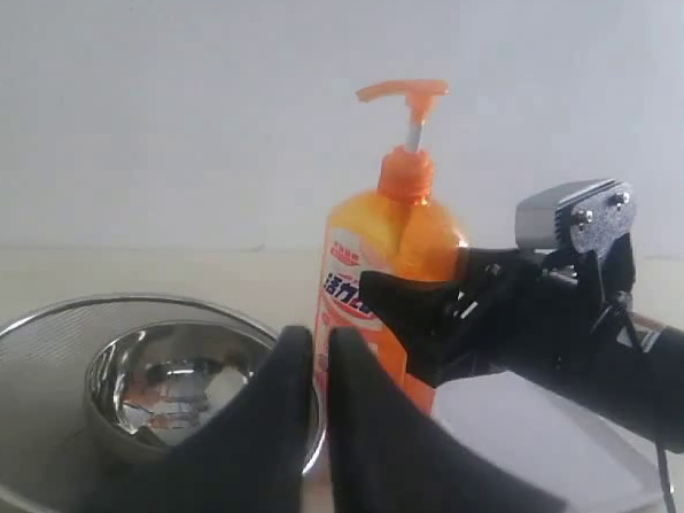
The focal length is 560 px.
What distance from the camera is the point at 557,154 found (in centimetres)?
81.3

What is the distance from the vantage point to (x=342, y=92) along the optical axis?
0.631 metres

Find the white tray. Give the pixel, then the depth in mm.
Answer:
[537,444], 508 mm

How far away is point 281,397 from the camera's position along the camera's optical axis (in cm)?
8.6

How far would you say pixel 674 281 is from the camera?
1.047 metres

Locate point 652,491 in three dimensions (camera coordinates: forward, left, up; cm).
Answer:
(48.7, -25.8, -19.5)

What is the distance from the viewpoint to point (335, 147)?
67.6cm

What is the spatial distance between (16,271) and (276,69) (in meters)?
0.328

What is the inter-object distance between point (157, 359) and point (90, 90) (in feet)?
0.980

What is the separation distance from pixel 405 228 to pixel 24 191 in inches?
16.59

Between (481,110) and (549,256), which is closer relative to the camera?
(549,256)

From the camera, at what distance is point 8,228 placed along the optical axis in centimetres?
57.6

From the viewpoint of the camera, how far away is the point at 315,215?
72.6 centimetres

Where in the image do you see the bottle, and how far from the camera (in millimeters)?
[382, 245], 338 millimeters

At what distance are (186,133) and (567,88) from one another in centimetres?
49.5

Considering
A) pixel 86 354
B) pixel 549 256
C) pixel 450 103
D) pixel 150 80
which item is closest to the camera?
pixel 549 256

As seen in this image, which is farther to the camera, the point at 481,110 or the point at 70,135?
the point at 481,110

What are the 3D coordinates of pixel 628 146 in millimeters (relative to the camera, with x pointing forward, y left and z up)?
(861, -430, 166)

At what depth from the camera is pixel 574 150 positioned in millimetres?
825
